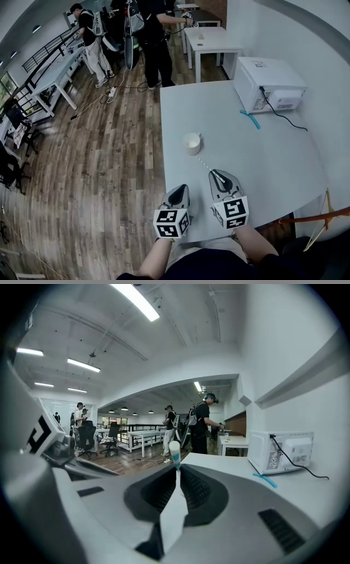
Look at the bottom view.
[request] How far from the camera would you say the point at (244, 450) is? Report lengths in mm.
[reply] 1507 millimetres
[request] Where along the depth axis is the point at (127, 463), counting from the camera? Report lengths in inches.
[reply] 73 inches
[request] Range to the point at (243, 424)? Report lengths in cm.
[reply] 221 centimetres
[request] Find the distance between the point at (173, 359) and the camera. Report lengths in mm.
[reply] 2065 millimetres
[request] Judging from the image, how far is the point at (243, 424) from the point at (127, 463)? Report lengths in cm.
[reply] 356 centimetres
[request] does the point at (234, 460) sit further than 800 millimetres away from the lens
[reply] Nope
